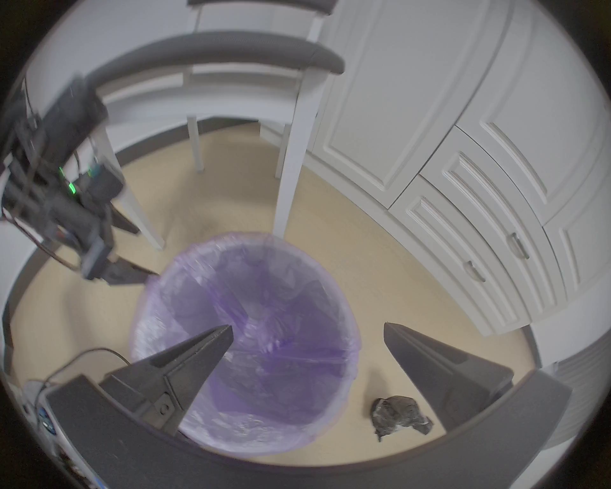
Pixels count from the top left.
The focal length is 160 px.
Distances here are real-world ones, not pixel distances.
How much distance lies between the spot at pixel (225,258) and the spot at pixel (201,301), point to point?
Answer: Roughly 60 millimetres.
How much distance lies between the spot at pixel (308,191) and the spot at pixel (395,254), point to point?
Answer: Roughly 421 millimetres.
How much distance lies between the spot at pixel (452,268) and the spot at pixel (398,371), point to point?
Answer: Roughly 418 millimetres.
camera distance: the spot at pixel (452,268) less than the spot at pixel (201,301)? Yes or no?
Answer: No.
What's the distance from my viewpoint to the spot at pixel (398,219)?
Answer: Roughly 565 millimetres.
camera to the spot at pixel (398,371) distance pls
Answer: Roughly 358 millimetres.
What's the distance from my viewpoint to the spot at pixel (308,191)?
Answer: Roughly 649 millimetres.
